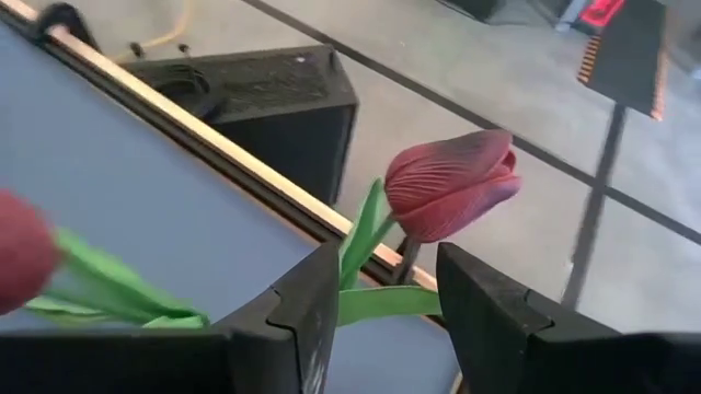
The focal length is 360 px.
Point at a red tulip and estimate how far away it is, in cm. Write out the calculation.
Pixel: (451, 178)
Edge pixels: (443, 142), (462, 227)
Span in the image = √((462 - 443)² + (227 - 142)²) = 87 px
Real span ≈ 3.1 cm
Depth = focal length × real span / span in the image = 360 × 3.1 / 87 = 12.8 cm
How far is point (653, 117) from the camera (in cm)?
211.9
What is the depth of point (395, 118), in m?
1.78
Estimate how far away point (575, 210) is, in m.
1.66
